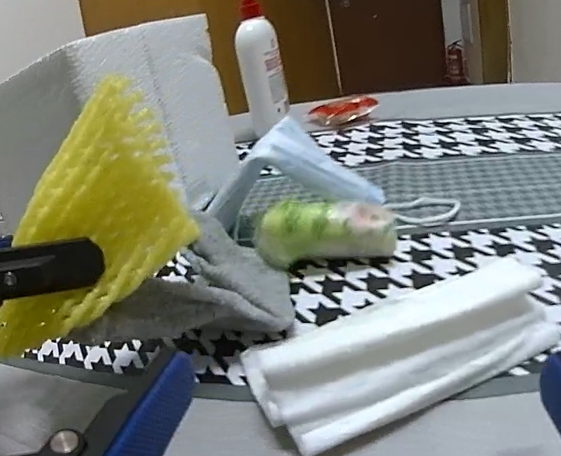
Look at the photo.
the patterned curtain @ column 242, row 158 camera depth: not in this picture
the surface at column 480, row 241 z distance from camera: 0.225m
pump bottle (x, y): column 260, row 67
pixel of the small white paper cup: not found
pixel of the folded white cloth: column 400, row 358
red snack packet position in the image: column 342, row 108
